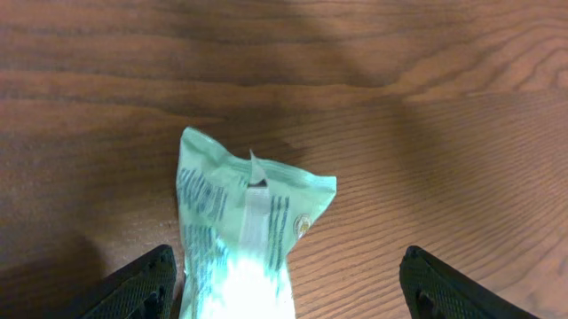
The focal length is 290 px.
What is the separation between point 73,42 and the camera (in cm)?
14.0

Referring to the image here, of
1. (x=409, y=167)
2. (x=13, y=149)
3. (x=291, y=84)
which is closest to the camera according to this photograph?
(x=13, y=149)

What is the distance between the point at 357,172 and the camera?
0.19 meters

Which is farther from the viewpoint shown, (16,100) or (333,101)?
(333,101)

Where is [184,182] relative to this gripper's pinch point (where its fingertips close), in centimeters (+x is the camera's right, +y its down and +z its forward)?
(-4.9, -2.3, 4.7)

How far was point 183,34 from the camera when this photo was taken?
6.31 inches

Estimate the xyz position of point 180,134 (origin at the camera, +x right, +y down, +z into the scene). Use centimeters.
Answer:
(-5.6, -1.4, 15.4)

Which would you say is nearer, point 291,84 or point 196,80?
point 196,80

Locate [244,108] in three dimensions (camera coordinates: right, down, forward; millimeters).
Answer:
(-24, -30, 169)

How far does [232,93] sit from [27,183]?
105 millimetres

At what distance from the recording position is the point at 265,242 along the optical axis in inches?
5.47

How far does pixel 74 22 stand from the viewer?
0.14m

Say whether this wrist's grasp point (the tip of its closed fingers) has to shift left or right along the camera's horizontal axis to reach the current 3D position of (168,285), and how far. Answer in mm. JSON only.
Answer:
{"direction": "left", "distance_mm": 39}

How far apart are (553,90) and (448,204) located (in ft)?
0.66

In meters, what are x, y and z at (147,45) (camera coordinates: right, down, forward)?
(-0.074, -0.061, 0.153)

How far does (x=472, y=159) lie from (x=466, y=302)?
214mm

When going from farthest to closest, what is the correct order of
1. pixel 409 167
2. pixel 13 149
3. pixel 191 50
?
pixel 409 167 → pixel 191 50 → pixel 13 149

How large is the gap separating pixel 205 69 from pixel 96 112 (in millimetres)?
59

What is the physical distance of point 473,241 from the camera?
0.23m

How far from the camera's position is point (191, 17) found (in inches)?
6.42

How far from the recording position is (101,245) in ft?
0.44

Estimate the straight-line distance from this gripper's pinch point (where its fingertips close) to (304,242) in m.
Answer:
0.08

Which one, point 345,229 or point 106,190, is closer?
point 106,190

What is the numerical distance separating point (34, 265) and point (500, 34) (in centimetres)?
38.9

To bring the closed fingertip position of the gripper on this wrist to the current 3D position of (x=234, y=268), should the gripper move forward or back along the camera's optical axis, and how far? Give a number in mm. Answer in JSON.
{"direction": "forward", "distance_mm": 41}

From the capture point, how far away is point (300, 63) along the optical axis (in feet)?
0.61
